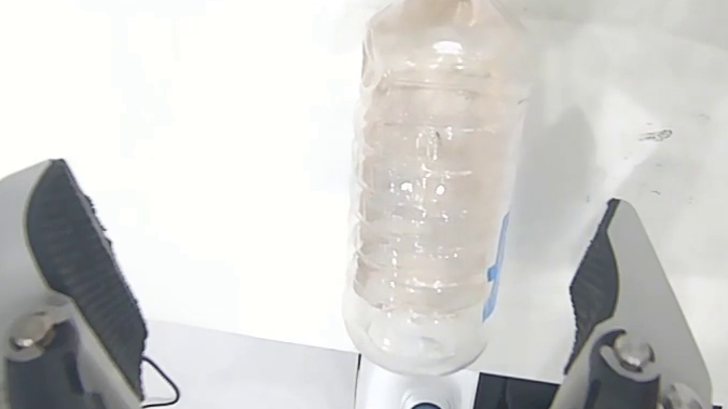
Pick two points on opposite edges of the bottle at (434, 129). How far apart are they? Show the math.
Real size ≈ 5.9 cm
Edges: (358, 123), (519, 137)
Size in pixels = √((519 − 358)² + (137 − 123)²) = 162 px
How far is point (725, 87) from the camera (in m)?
0.208
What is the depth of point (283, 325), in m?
0.290
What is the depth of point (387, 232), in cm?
19.4
